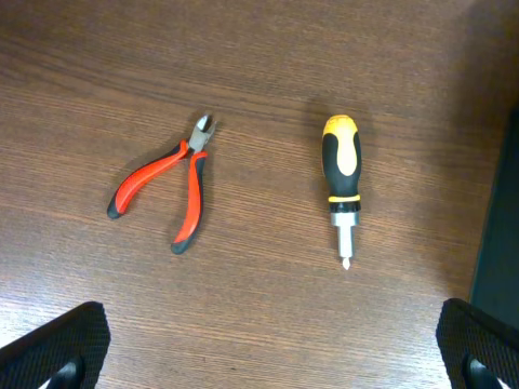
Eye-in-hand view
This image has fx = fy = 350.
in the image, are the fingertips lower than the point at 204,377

No.

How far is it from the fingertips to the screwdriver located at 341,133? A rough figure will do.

0.19m.

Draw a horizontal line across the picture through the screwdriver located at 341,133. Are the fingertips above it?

No.

